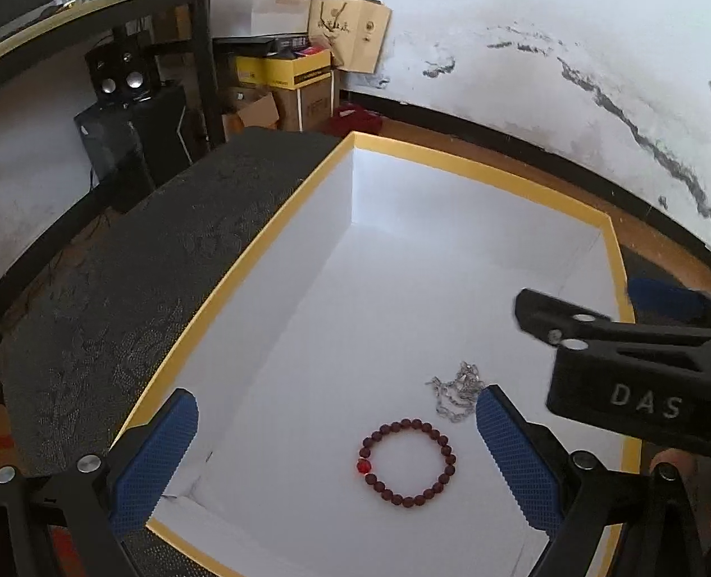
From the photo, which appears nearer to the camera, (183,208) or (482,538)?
(482,538)

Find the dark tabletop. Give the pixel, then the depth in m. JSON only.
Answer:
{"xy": [119, 321], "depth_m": 0.270}

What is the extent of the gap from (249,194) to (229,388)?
261mm

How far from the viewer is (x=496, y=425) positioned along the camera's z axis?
95 millimetres

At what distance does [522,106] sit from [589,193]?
515 millimetres

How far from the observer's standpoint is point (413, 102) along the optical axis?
1435 mm

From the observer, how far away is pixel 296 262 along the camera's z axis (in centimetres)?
25.5

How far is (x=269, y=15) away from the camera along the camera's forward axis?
91.1cm

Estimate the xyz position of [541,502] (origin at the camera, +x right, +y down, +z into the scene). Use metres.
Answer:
(0.046, 0.051, 0.063)

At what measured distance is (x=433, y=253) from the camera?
33.8cm

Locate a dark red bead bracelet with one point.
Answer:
[408,465]

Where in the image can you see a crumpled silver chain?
(456, 392)

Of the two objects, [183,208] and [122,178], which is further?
[122,178]

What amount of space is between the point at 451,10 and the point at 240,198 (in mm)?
1335

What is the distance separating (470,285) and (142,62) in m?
0.969

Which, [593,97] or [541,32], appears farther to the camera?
[593,97]

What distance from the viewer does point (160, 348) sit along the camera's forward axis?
25.8 centimetres

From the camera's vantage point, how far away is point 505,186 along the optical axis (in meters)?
0.261

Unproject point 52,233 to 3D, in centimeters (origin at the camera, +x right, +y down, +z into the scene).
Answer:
(-105.9, -20.1, 85.3)

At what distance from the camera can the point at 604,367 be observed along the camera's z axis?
0.244 ft
